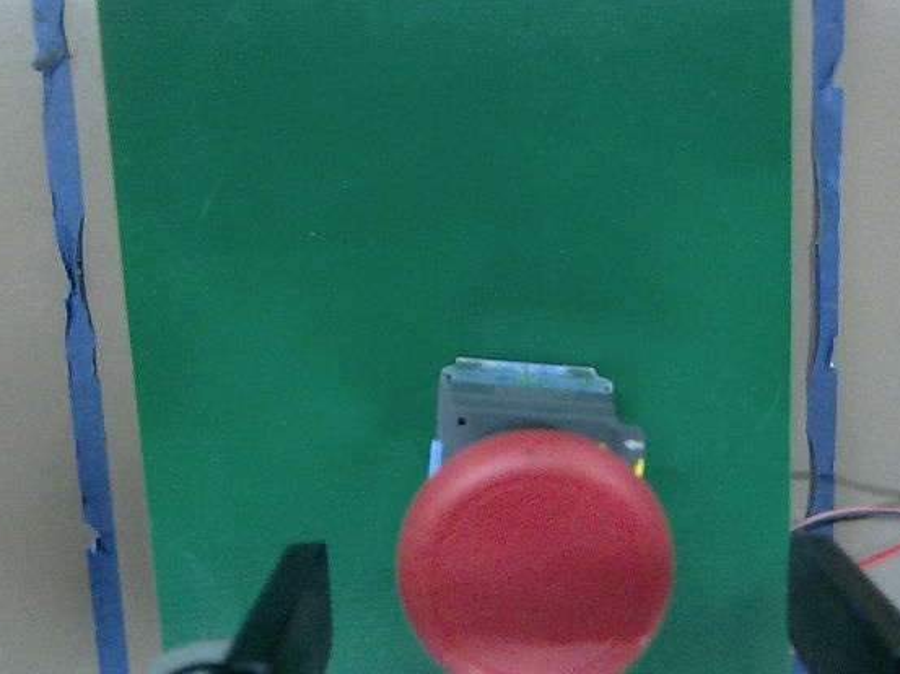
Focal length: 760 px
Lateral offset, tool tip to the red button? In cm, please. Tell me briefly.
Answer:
Roughly 0.5 cm left.
